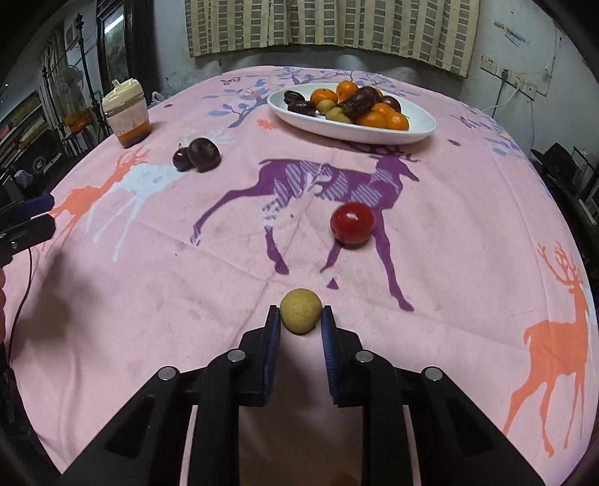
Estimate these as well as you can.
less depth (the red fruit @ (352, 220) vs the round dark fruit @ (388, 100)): The red fruit.
